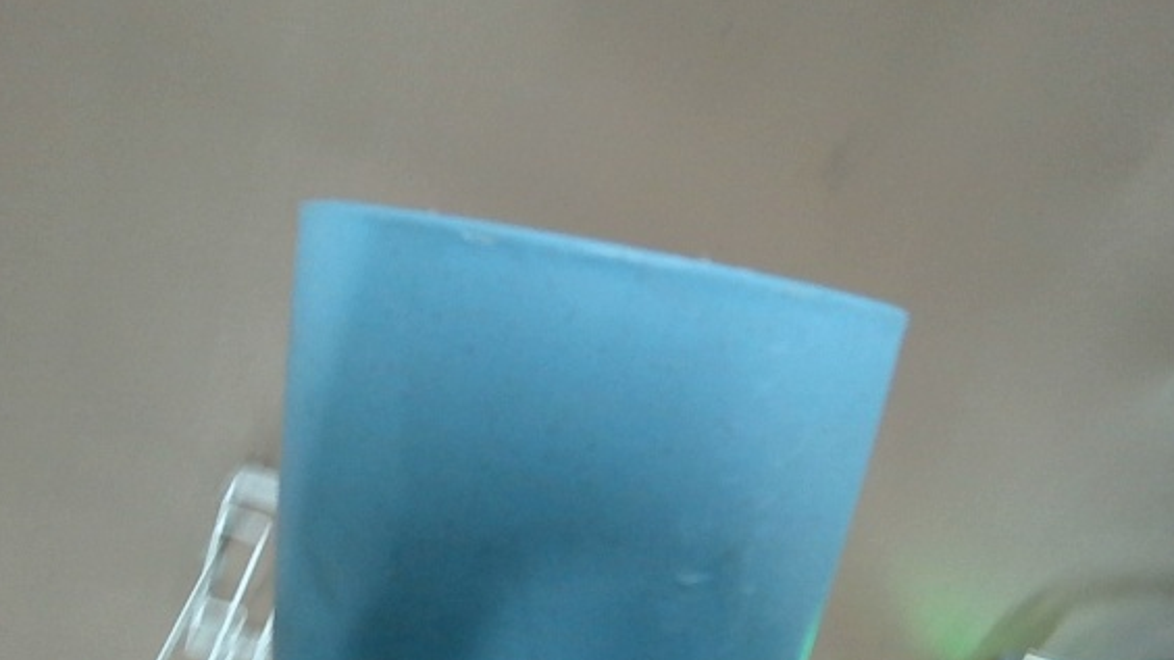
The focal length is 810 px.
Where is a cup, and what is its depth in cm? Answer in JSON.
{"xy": [573, 465], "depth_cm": 8.0}
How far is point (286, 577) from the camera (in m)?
0.095
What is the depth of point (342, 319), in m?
0.081
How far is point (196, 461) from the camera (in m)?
0.493
